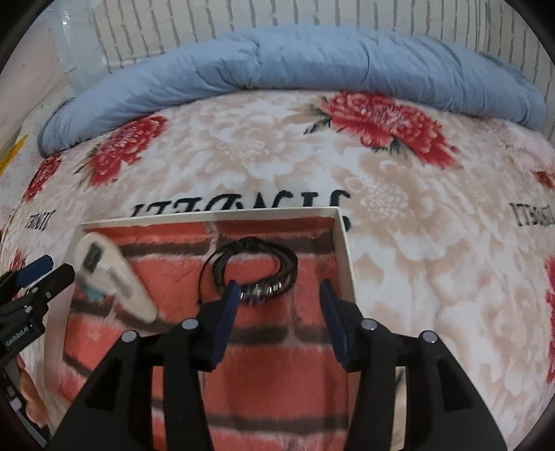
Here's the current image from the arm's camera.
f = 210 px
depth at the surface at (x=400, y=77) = 335 mm
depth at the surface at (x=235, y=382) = 133 mm
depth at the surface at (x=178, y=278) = 185 mm
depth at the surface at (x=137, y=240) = 210 mm
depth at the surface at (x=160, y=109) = 438 mm
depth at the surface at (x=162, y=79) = 379 mm
